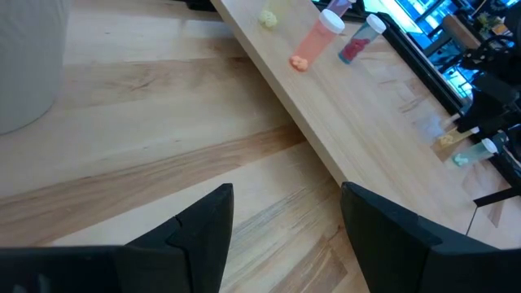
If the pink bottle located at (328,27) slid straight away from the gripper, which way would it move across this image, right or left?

right

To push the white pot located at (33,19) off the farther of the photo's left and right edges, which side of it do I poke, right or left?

left

